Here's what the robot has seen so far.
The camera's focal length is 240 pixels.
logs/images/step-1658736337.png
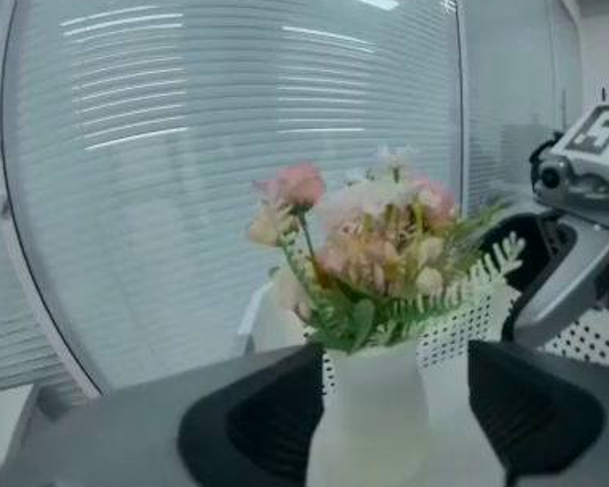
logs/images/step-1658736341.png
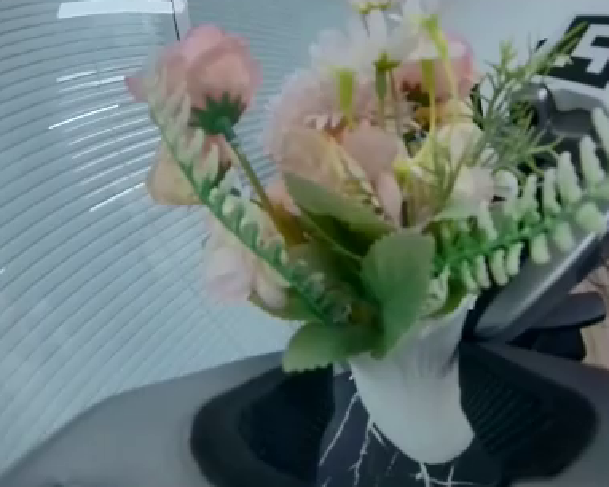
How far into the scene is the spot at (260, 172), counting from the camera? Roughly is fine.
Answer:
Roughly 59cm from the viewpoint.
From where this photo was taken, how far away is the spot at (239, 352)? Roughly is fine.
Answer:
Maybe 55cm.
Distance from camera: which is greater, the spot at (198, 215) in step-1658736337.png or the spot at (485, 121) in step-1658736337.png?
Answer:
The more distant is the spot at (485, 121) in step-1658736337.png.
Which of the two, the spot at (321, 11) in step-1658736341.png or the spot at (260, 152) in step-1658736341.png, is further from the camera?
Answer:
The spot at (321, 11) in step-1658736341.png sits farther back.
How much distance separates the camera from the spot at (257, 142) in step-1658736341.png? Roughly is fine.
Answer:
It's roughly 58cm from the lens.
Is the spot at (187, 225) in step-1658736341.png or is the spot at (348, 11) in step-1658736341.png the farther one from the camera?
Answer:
The spot at (348, 11) in step-1658736341.png is farther.
